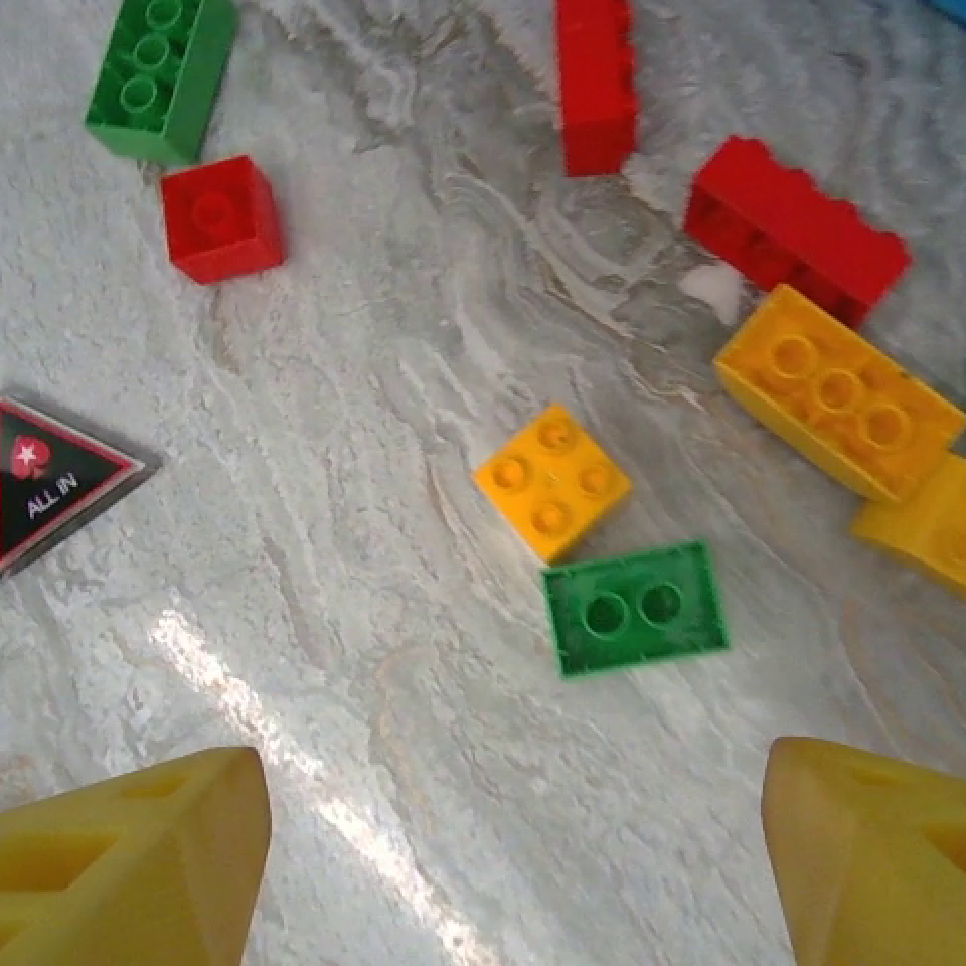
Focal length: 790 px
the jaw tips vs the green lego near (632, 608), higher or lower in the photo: Lower.
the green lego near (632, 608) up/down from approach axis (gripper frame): Down 0.056 m.
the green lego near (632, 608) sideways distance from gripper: Right 0.035 m.
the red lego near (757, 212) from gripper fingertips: 0.186 m.
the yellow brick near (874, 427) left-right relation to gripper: Right.
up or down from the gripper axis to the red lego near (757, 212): Up.
